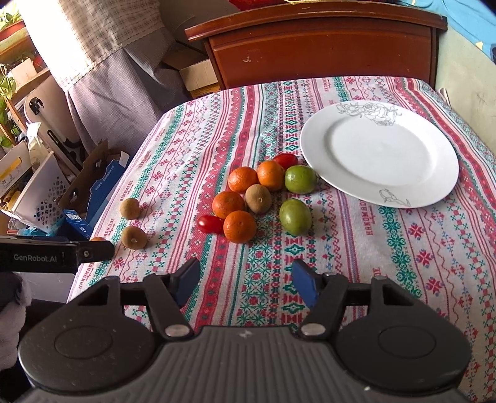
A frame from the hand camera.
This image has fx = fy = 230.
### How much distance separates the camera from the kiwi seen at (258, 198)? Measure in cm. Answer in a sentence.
In this image, the depth of the kiwi seen at (258, 198) is roughly 22.0cm.

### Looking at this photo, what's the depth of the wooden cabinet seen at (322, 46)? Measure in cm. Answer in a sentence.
The camera sees the wooden cabinet seen at (322, 46) at a depth of 31.9cm.

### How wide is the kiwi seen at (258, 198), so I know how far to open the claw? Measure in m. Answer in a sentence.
From the image, the width of the kiwi seen at (258, 198) is estimated at 0.029m.

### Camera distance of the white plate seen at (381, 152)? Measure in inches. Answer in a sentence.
In camera coordinates, the white plate seen at (381, 152) has a depth of 9.2in.

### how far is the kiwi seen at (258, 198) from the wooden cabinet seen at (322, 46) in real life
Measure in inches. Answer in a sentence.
The actual distance between the wooden cabinet seen at (322, 46) and the kiwi seen at (258, 198) is close to 12.6in.

